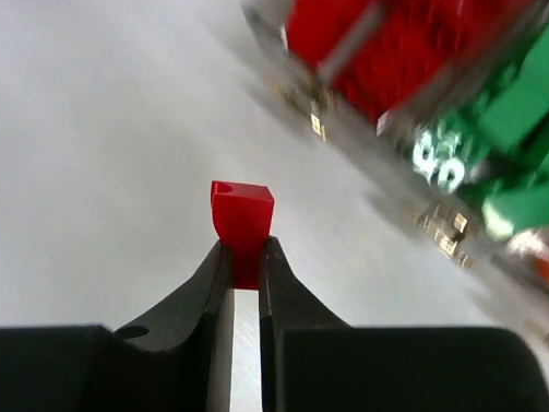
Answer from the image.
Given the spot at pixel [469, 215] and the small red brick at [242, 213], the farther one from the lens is the spot at pixel [469, 215].
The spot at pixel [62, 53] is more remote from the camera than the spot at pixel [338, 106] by four centimetres.
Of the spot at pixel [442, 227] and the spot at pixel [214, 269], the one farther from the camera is the spot at pixel [442, 227].
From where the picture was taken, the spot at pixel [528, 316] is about twenty-three centimetres away.
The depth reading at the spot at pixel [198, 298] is nine centimetres.
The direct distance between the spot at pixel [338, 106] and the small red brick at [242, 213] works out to eight centimetres.
